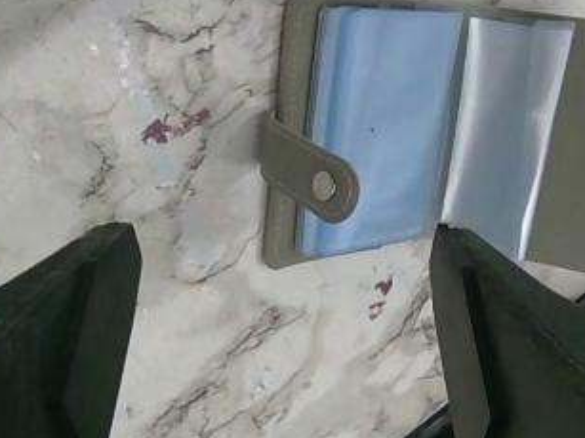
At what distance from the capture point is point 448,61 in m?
0.29

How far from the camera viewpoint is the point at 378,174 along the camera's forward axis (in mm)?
293

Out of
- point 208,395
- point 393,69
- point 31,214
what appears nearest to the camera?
point 31,214

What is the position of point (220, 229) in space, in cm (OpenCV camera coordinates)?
(-2.6, 0.3, 27.7)

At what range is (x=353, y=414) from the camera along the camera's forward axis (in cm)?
35.6

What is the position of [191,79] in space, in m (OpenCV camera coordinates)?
(-0.034, -0.047, 0.248)

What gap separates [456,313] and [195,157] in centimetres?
14.9

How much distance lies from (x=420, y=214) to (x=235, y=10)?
121 mm

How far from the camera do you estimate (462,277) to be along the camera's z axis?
0.406ft

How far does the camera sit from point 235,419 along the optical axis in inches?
12.45

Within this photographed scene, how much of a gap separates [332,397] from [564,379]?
0.899ft

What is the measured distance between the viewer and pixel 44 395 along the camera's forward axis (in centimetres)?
10.3

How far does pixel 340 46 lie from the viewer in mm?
261

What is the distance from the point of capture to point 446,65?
292 millimetres

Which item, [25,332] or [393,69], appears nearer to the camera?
[25,332]

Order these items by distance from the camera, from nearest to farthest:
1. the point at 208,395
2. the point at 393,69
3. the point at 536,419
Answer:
1. the point at 536,419
2. the point at 393,69
3. the point at 208,395

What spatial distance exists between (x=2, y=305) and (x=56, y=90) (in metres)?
0.14

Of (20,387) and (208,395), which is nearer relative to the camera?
(20,387)

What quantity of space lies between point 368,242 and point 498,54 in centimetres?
9.4

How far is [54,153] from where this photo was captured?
0.763ft

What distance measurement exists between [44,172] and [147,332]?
0.07 metres

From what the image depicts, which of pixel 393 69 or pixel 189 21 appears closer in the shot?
pixel 189 21

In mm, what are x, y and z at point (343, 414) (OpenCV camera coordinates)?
(24, 89, 353)
